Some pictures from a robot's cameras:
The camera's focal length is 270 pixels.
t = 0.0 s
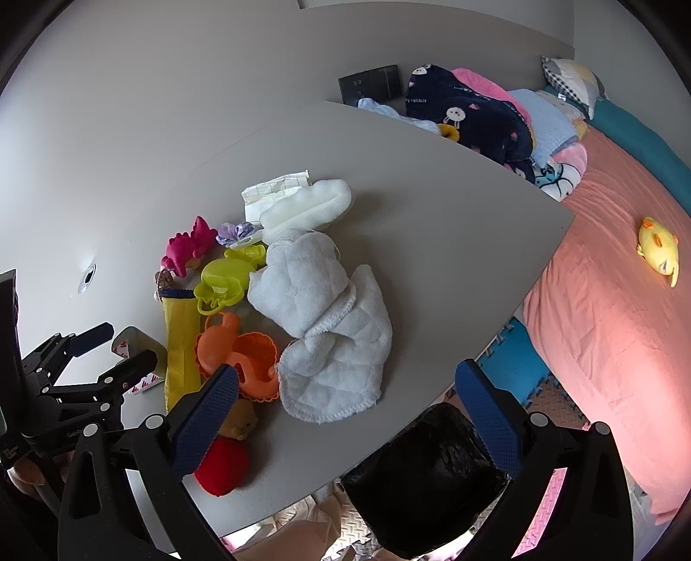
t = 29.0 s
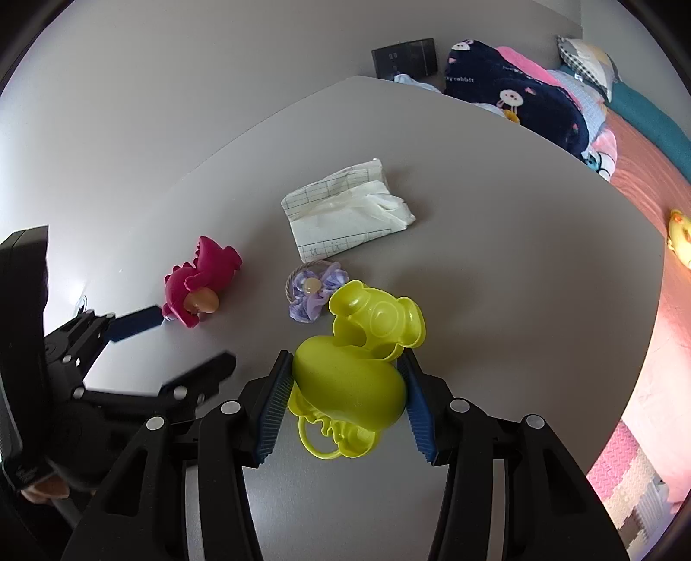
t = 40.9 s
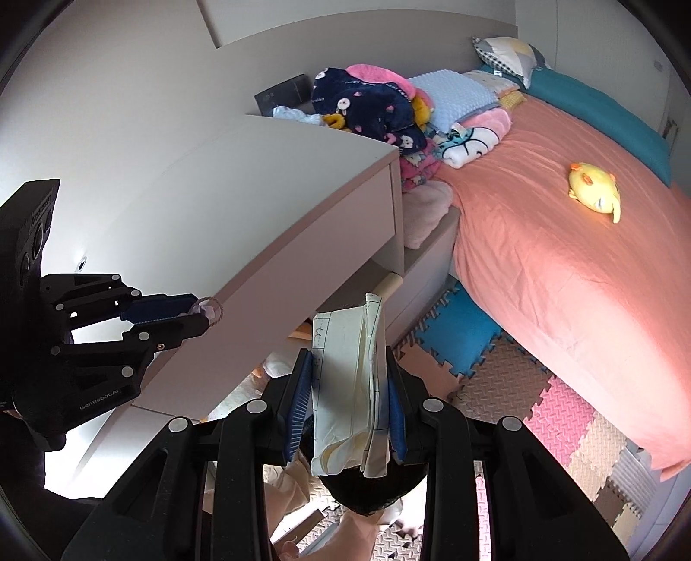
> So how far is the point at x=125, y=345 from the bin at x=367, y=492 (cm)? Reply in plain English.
The distance separating the point at x=125, y=345 and the bin at x=367, y=492 is roughly 78.8 cm.
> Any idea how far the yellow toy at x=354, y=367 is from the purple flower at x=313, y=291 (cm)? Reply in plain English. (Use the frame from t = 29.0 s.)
The segment joining the yellow toy at x=354, y=367 and the purple flower at x=313, y=291 has a length of 6.3 cm.
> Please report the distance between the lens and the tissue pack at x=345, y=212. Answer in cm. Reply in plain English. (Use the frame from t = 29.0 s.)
The scene depth at the tissue pack at x=345, y=212 is 16.2 cm.
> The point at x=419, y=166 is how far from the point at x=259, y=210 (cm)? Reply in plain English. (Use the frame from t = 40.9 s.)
As the crow flies, the point at x=259, y=210 to the point at x=419, y=166 is 47.8 cm.
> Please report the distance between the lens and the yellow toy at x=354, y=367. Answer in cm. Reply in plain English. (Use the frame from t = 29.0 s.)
The distance from the camera to the yellow toy at x=354, y=367 is 9.6 cm.
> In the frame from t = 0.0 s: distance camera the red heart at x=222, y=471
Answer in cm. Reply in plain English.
Looking through the camera, the red heart at x=222, y=471 is about 12.9 cm away.
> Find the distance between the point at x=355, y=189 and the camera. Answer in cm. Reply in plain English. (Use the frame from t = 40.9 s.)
By my estimate, the point at x=355, y=189 is 31.9 cm from the camera.
